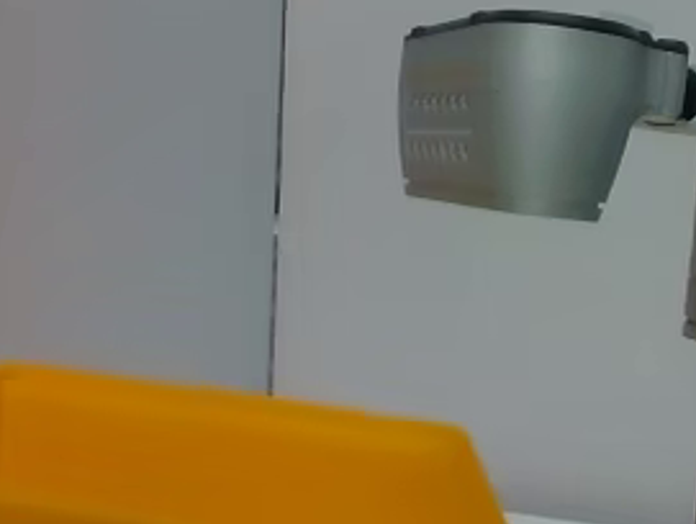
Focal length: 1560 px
how far away is the spot at x=586, y=324 from the spot at x=132, y=3
[A] 298 millimeters [B] 140 millimeters
[A]
Is the camera more than 600 millimeters away from the spot at x=658, y=181?
[A] No [B] Yes
[B]
Say how far the spot at x=658, y=181 is from the spot at x=450, y=386.
[A] 1683 millimeters [B] 781 millimeters [C] 362 millimeters [D] 168 millimeters
[D]
Roughly how far is the spot at x=21, y=145 from the spot at x=3, y=119 in the actual scene? In millimetres, please.
17 millimeters
